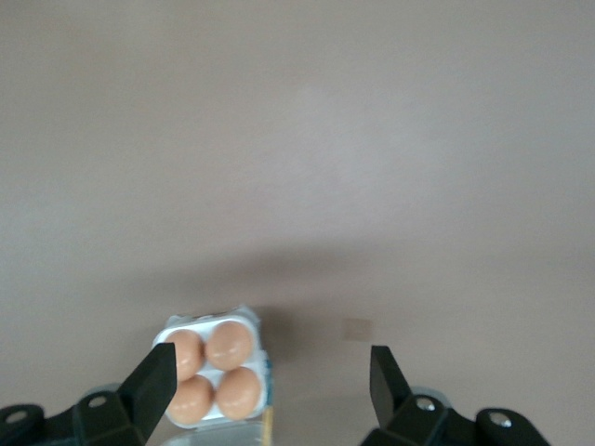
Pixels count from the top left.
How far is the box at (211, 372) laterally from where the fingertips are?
Left 7.2 cm
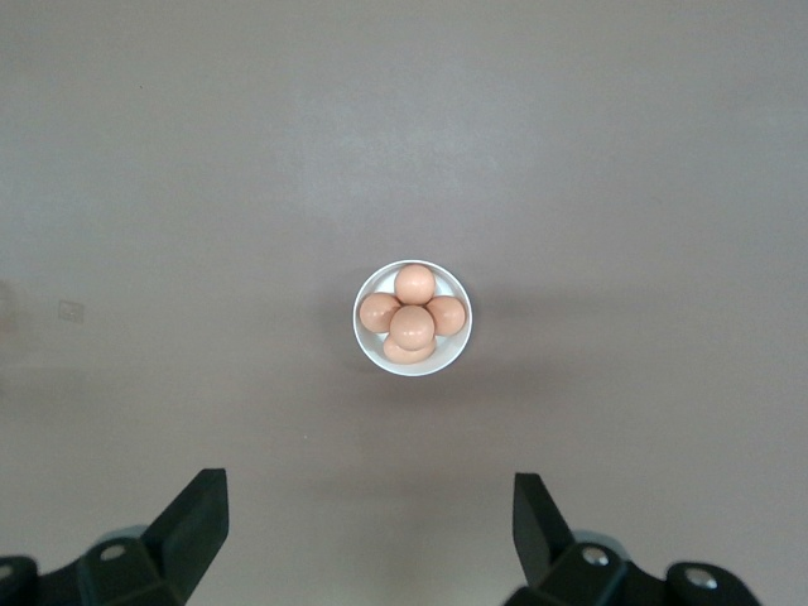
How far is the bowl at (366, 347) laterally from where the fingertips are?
Left 2.8 cm
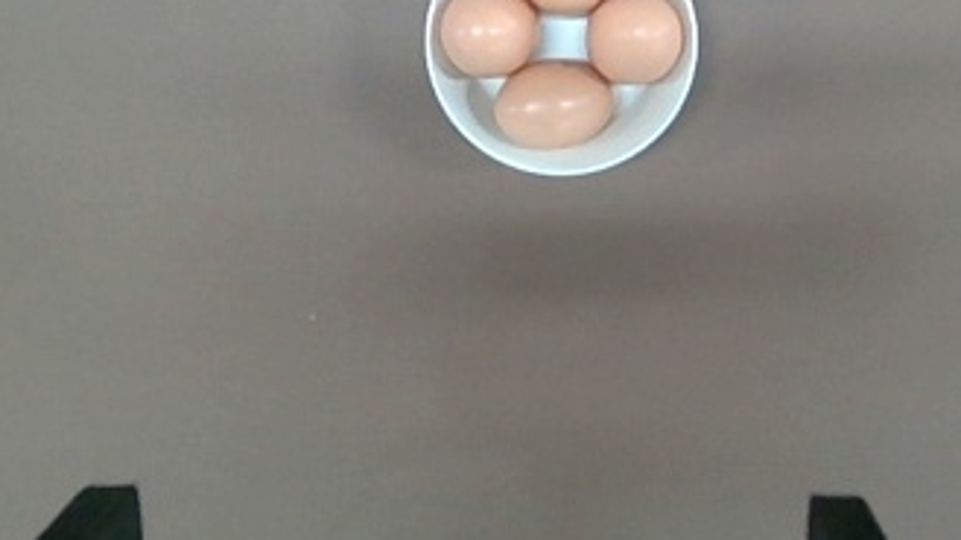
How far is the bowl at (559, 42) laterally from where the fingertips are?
Right 1.4 cm
